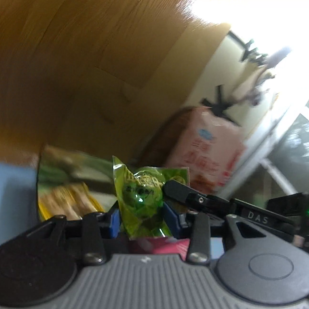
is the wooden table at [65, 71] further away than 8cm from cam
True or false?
True
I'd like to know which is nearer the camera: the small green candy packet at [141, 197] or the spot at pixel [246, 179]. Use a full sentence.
For the small green candy packet at [141, 197] versus the spot at pixel [246, 179], closer to the camera is the small green candy packet at [141, 197].
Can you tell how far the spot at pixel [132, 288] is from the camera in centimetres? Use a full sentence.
The distance from the camera to the spot at pixel [132, 288] is 4.3cm.
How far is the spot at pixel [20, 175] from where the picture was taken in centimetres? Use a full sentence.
Relative to the camera, the spot at pixel [20, 175] sits at a depth of 21.7cm.
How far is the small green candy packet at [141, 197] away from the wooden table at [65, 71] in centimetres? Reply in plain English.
Straight-line distance, the small green candy packet at [141, 197] to the wooden table at [65, 71]: 20.0cm.
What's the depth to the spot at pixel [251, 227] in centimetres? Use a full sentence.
The picture puts the spot at pixel [251, 227] at a depth of 7.8cm.
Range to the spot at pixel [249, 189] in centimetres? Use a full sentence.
The spot at pixel [249, 189] is at a depth of 61.7cm.
